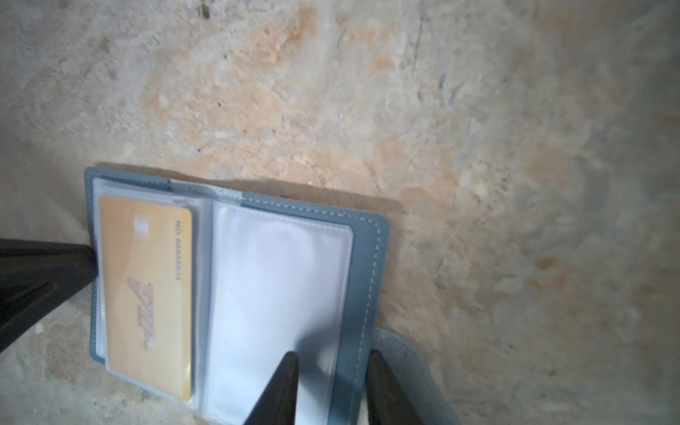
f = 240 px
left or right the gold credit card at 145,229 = Left.
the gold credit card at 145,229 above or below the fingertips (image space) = Above.
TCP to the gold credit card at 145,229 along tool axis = 3.5cm.
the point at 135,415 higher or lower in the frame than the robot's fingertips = Lower.
